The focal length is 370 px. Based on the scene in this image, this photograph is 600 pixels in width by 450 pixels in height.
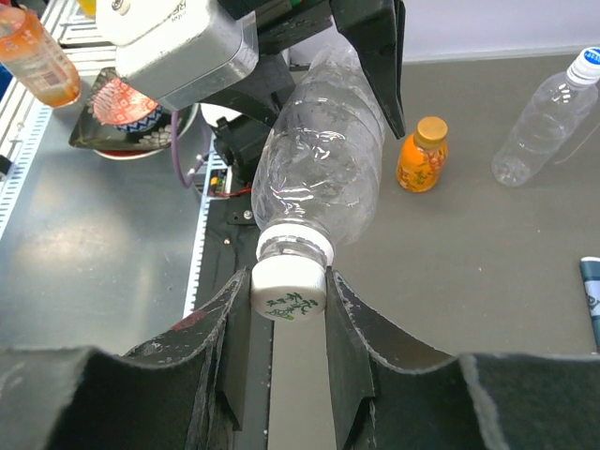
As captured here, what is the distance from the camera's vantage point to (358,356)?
0.261 feet

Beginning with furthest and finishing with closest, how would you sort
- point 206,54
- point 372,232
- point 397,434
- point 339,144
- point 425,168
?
1. point 372,232
2. point 425,168
3. point 339,144
4. point 206,54
5. point 397,434

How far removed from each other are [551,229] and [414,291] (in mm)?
220

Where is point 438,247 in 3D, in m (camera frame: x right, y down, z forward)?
(0.199, 0.029, 0.527)

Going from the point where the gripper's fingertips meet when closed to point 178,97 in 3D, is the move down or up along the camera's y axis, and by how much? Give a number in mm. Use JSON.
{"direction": "up", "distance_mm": 64}

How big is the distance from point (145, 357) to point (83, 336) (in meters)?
0.550

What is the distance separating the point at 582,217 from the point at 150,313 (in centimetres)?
63.7

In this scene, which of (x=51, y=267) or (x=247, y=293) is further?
(x=51, y=267)

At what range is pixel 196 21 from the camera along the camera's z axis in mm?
100

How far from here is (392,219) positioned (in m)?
0.553

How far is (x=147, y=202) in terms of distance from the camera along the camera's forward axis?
23.92 inches

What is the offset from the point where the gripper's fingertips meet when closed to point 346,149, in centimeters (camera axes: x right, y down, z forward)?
(2.5, -5.6, 2.0)

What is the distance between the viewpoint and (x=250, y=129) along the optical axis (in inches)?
18.75

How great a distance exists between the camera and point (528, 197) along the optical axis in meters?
0.545

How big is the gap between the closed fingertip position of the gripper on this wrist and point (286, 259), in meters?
0.019

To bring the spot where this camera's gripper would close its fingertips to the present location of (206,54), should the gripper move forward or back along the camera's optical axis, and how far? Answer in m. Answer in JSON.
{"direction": "back", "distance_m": 0.042}

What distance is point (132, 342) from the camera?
0.510 meters

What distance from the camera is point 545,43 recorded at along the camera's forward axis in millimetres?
716

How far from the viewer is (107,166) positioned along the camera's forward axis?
0.649 metres

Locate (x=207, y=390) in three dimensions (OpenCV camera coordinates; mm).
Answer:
(-18, 31, 70)

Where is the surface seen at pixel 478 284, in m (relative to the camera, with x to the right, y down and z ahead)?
(0.244, 0.077, 0.498)

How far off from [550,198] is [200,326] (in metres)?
0.605

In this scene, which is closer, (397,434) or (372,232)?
(397,434)

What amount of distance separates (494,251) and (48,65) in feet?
2.632

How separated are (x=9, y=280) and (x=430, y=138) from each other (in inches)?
26.07

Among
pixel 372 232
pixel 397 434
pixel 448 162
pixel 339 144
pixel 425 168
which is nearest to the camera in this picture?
pixel 397 434
